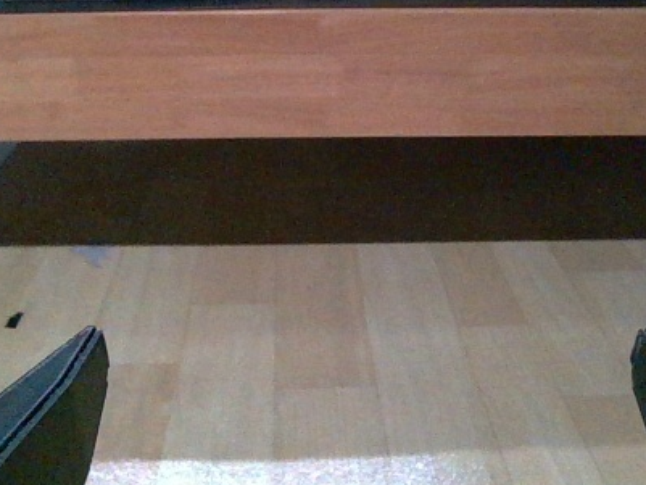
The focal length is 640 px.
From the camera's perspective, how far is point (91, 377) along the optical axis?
0.093 m

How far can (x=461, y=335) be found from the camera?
90.8 centimetres

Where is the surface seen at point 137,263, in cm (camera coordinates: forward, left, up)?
(103.2, 29.9, -3.3)

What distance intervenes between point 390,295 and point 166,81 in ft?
1.477

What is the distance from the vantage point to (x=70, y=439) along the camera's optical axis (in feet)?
0.284

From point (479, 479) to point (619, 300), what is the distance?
412 millimetres

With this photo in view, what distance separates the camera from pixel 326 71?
79.2 cm

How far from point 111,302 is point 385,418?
443 mm

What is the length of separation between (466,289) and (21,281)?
2.253ft

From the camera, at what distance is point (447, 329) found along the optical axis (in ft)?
3.008

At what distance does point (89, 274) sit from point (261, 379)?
14.04 inches

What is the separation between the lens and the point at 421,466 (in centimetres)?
72.6

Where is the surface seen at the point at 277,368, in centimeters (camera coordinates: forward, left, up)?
(85.7, 6.0, -16.5)

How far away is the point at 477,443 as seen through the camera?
0.750 metres

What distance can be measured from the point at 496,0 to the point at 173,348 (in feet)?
2.043

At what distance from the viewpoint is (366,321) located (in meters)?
0.932

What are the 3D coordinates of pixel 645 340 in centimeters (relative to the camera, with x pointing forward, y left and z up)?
(9.8, -4.9, -1.5)

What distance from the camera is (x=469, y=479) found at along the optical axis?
0.709m
